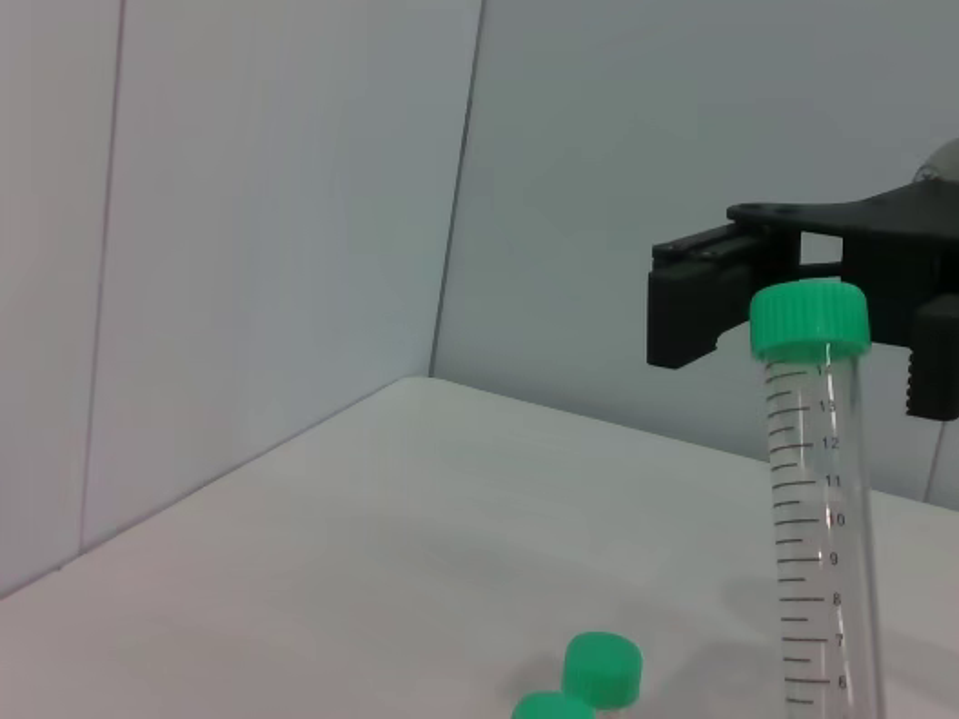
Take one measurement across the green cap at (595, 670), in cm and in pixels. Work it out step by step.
Actual size ≈ 2.0 cm
Endpoints: (565, 666), (639, 676)
Size in pixels = √((639 - 565)² + (676 - 666)²) = 75 px
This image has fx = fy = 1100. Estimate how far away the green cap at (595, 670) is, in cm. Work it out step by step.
Depth = focal length × actual size / size in pixels = 1100 × 2.0 / 75 = 29.3 cm
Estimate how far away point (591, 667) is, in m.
0.294
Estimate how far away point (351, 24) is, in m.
0.646
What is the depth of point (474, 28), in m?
0.820
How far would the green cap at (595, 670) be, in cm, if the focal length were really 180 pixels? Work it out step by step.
Depth = focal length × actual size / size in pixels = 180 × 2.0 / 75 = 4.8 cm
